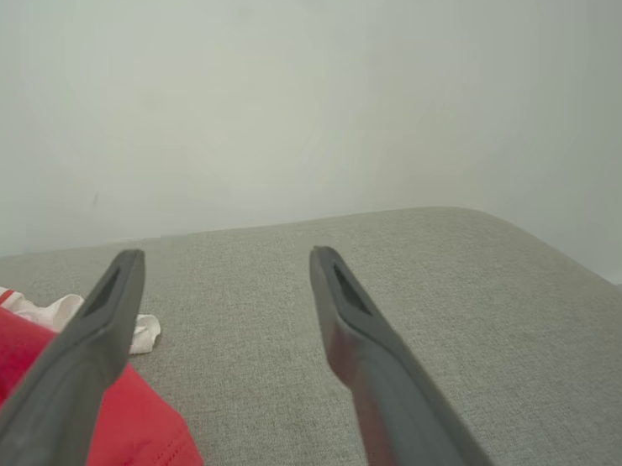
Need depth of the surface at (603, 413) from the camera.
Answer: About 24.5 cm
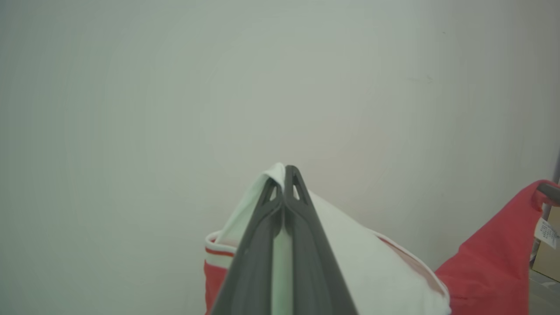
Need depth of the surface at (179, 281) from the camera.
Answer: About 34.4 cm
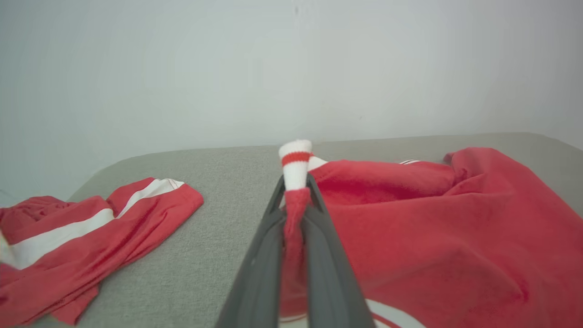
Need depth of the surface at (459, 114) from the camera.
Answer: About 64.3 cm
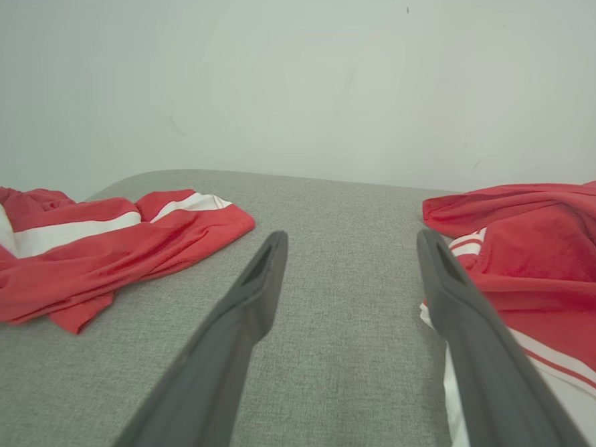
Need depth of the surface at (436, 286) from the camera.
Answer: About 7.8 cm
